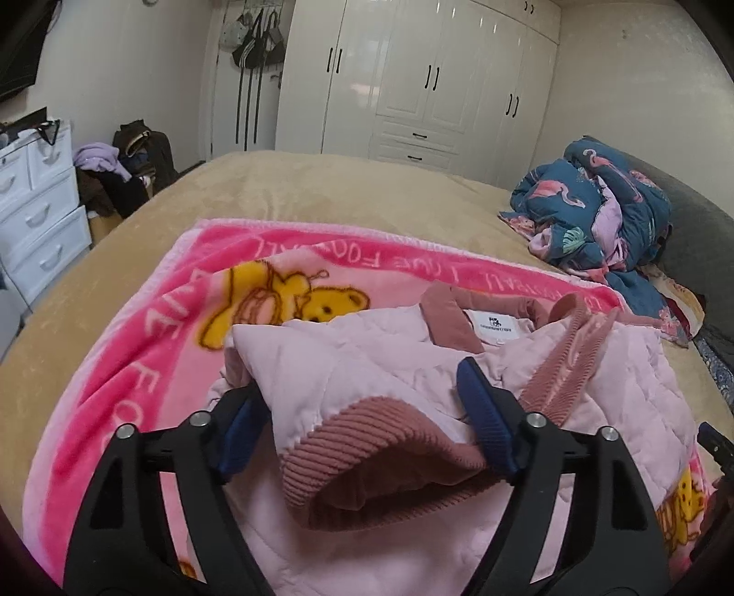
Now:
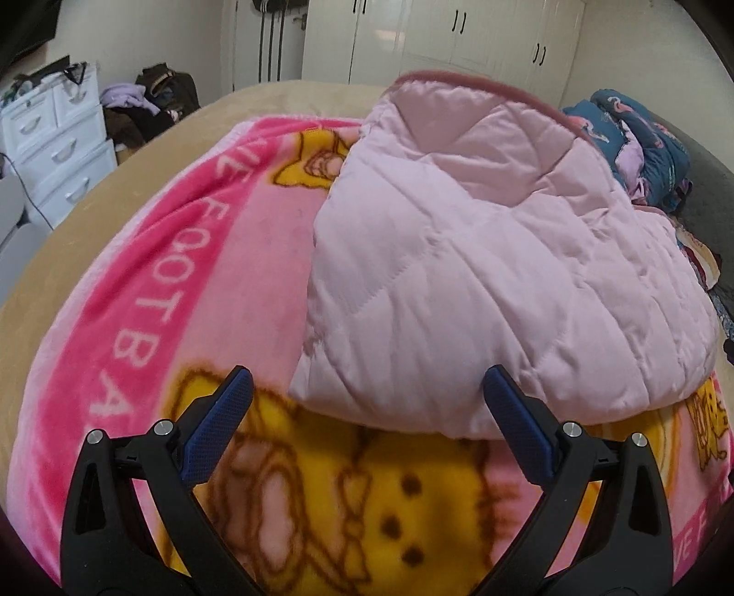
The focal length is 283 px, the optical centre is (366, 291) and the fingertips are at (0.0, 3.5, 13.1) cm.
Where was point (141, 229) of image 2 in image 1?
[84, 396]
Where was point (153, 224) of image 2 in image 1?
[93, 394]
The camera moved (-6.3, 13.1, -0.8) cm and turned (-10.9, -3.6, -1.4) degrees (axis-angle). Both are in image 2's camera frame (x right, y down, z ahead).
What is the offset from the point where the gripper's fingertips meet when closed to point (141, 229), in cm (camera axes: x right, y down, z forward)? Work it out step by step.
Match in image 1: (84, 396)
Lens distortion: too large to triangulate
Depth by eye: about 21.8 cm
Right of the camera: about -23.2 cm
Down from the camera: about -6.4 cm
From the fingertips = (right, down, depth) - fingertips = (-23.2, -6.4, 21.8) - (0.0, 3.5, 13.1) = (-23.2, -9.9, 8.7) cm
Between the fingers? no
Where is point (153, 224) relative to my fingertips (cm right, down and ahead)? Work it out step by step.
Match in image 1: (93, 394)
Lens distortion: too large to triangulate
Depth by eye: about 22.0 cm
Right of the camera: about -21.5 cm
Down from the camera: about -6.8 cm
From the fingertips = (right, down, depth) - fingertips = (-21.5, -6.8, 22.0) - (0.0, 3.5, 13.1) = (-21.5, -10.3, 8.9) cm
Between the fingers? no
